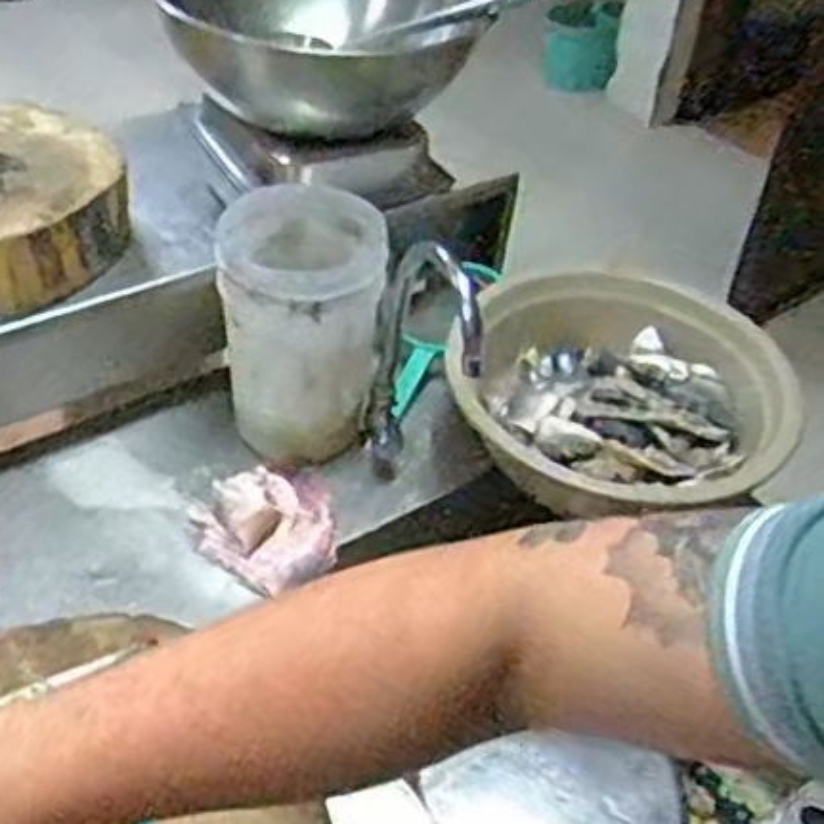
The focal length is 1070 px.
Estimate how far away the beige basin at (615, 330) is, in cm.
112.3
